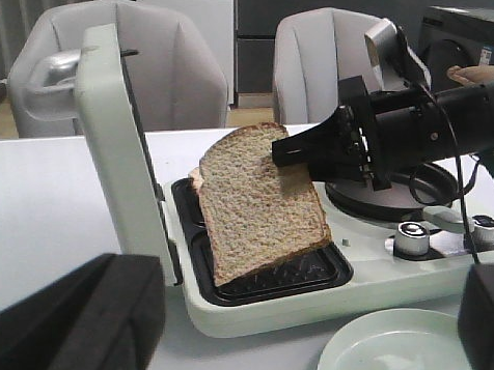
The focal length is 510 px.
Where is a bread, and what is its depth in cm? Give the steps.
Pixel: (263, 212)
Opposite edges: (203, 216), (310, 177)
Size in the image = √((310 − 203)² + (216 − 177)²) = 114 px
Real size ≈ 9.6 cm
Distance = focal length × real size ÷ size in the image = 510 × 9.6 ÷ 114 = 42.9 cm
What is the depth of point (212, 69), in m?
1.256
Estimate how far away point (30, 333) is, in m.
0.071
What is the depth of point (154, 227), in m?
0.346
